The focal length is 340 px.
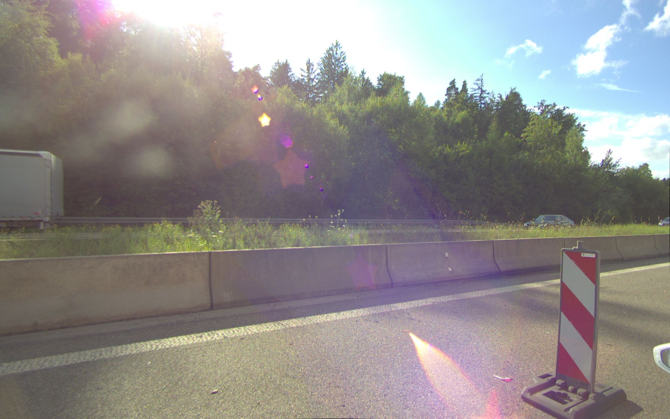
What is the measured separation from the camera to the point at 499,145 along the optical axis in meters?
44.8

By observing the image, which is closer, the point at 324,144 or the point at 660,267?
the point at 660,267

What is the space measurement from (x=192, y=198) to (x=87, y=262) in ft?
73.1

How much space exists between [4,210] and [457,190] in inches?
1520

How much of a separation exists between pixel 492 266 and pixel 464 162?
123 feet

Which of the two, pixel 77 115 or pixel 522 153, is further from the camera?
pixel 522 153

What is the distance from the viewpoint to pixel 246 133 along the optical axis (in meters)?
27.9

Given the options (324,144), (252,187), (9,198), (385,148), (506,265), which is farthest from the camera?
(385,148)

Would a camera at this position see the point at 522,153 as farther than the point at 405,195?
Yes

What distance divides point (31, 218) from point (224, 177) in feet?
44.5

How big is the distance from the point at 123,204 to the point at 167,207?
2672 mm

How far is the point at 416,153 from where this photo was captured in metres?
33.3

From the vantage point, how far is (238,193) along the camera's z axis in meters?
26.9

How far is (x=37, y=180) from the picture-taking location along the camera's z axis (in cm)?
1310

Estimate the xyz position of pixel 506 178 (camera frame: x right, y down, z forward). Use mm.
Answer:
(22774, -4304, 46433)

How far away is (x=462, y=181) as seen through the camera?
43070mm

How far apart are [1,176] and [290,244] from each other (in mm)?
13020

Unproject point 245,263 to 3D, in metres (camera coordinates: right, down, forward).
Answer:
(-1.52, 0.82, 5.71)

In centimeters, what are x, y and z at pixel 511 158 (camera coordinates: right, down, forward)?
(2462, -730, 4860)

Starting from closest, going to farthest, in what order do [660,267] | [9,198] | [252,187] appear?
1. [660,267]
2. [9,198]
3. [252,187]

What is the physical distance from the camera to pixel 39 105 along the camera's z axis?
19574 mm

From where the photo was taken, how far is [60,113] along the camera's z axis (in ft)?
69.7

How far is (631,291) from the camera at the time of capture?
6.76 metres
